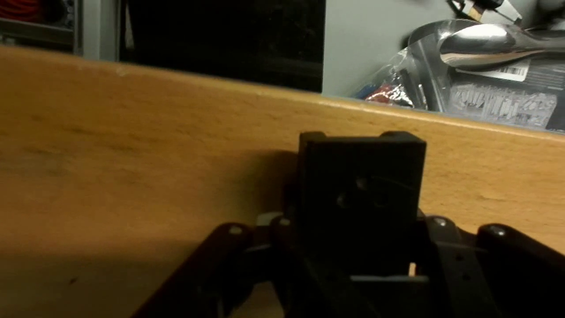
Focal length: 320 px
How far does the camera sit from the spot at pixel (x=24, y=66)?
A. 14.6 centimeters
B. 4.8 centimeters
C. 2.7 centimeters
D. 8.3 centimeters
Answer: A
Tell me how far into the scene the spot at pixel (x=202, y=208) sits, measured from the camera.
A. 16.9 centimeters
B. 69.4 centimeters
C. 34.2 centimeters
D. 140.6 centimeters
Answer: A
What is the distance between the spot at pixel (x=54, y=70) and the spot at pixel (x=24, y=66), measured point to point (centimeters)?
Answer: 1.3 centimeters
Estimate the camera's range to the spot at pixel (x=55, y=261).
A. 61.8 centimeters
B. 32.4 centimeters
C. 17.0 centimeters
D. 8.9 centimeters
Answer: C
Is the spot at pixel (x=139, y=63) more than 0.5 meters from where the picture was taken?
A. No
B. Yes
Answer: A
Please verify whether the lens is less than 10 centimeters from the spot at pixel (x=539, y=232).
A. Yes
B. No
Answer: B
